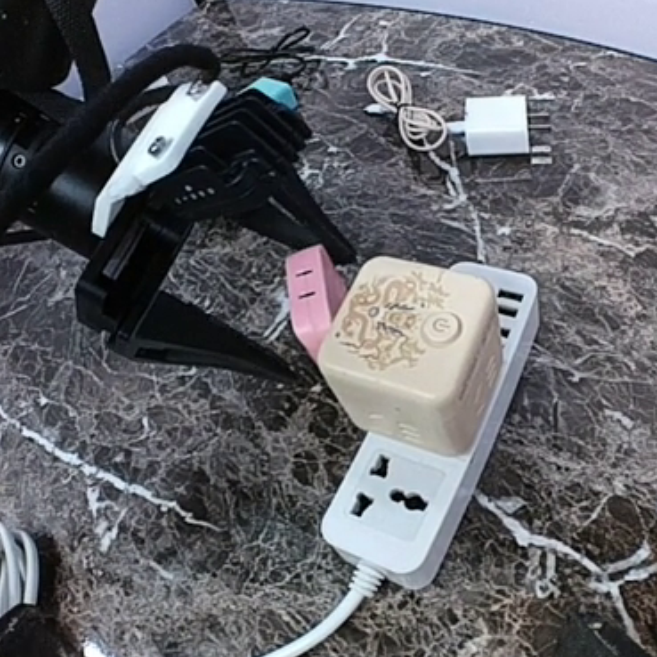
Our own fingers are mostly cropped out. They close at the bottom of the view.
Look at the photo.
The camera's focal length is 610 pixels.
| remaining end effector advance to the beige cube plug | 5.0in. |
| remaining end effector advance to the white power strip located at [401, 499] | 5.3in. |
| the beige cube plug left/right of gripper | Right. |
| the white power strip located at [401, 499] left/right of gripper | Right. |
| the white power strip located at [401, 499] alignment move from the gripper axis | Right: 1.6in, then down: 3.2in. |
